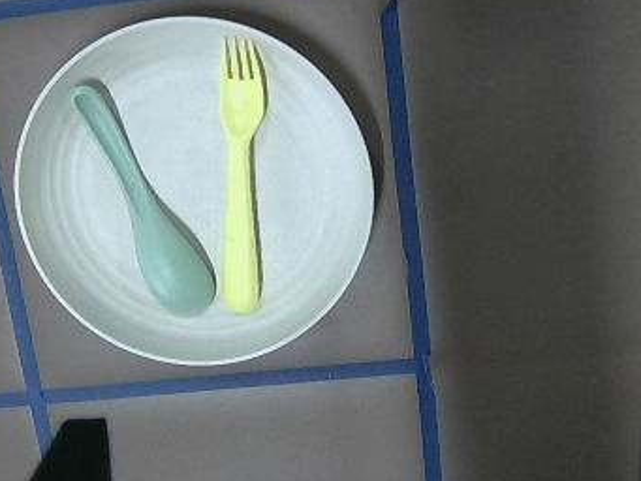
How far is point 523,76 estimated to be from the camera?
480 mm

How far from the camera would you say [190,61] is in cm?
48.1

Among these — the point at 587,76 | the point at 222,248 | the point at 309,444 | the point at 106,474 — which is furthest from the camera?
the point at 309,444

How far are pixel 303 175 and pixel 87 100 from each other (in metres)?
0.131

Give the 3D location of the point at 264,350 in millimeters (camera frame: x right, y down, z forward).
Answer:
(-33, 64, 513)

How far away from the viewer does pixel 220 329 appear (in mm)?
531

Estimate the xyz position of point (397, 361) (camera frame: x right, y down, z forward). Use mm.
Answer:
(46, 72, 533)

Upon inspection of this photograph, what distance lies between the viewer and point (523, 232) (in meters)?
0.506

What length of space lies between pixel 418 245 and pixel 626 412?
0.162 metres

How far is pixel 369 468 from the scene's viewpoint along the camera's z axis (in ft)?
1.819

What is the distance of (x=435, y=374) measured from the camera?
1.754ft

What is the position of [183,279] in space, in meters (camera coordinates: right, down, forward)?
(-0.081, 0.023, 0.518)

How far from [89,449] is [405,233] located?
382 millimetres

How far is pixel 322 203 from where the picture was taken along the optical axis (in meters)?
0.503

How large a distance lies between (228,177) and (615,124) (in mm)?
219

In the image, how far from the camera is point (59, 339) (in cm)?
53.7

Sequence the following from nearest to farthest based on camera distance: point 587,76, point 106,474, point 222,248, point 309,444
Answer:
1. point 106,474
2. point 587,76
3. point 222,248
4. point 309,444

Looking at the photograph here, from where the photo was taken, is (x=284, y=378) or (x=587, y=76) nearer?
(x=587, y=76)

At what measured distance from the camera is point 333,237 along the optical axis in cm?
50.8

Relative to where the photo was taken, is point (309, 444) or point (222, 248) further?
point (309, 444)

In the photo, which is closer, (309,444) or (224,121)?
(224,121)

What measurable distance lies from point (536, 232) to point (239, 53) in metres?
0.198

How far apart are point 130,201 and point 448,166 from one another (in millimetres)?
185
